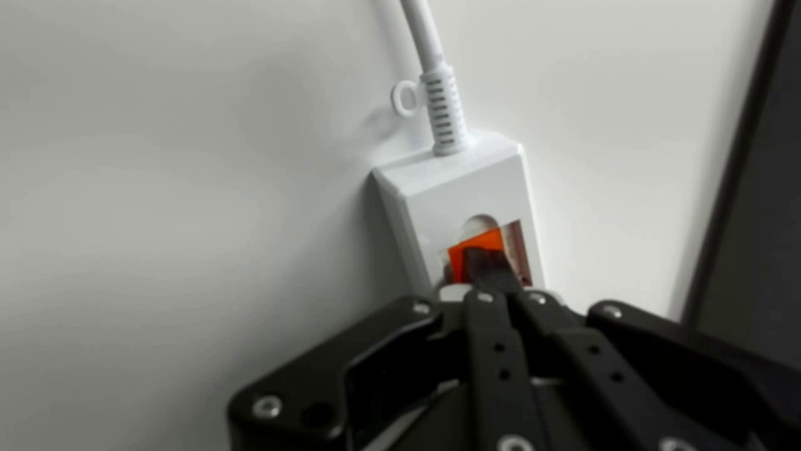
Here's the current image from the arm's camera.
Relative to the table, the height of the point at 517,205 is 4.0 cm.
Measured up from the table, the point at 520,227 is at 4.2 cm.
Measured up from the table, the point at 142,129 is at 0.0 cm.
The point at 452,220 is 4.0 cm above the table.
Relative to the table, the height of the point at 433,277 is 4.1 cm.
